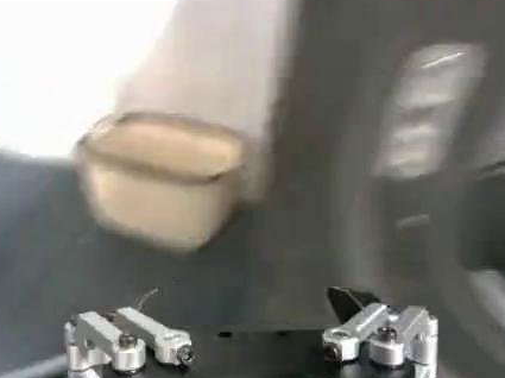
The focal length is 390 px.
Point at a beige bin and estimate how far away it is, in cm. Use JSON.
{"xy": [166, 182], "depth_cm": 97.9}
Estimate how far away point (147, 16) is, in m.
1.01
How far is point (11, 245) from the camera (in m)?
0.95
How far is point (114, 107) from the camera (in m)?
1.15
